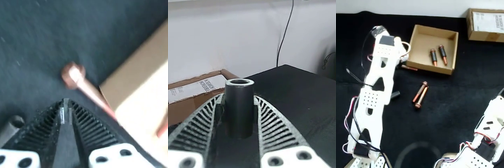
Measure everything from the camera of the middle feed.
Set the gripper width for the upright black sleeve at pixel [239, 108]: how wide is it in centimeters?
2.0
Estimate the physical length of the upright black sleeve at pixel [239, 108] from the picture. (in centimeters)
4.0
